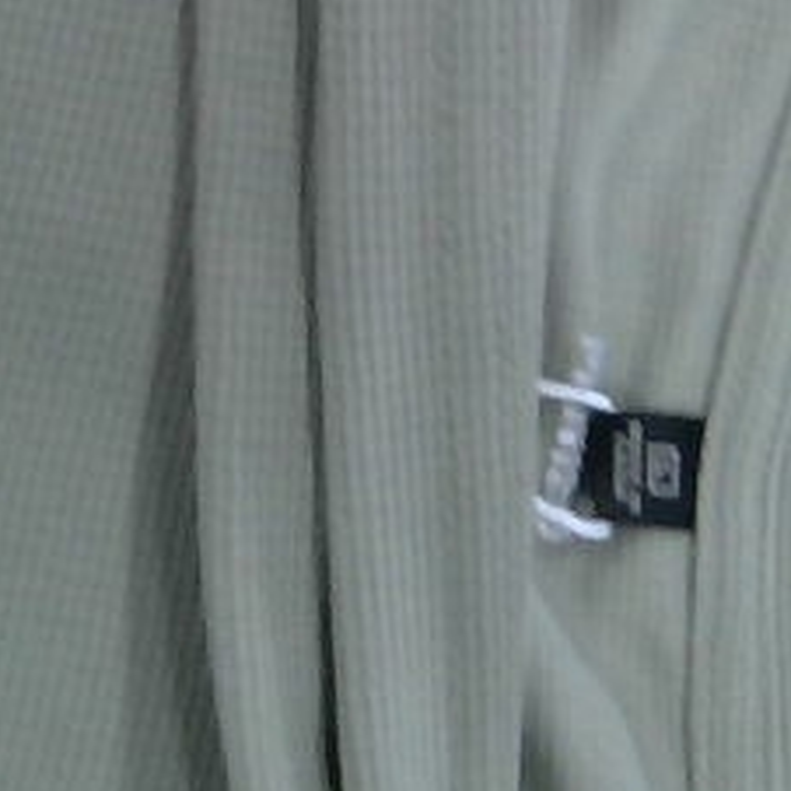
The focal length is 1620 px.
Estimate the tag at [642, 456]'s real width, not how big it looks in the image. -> 1.5cm
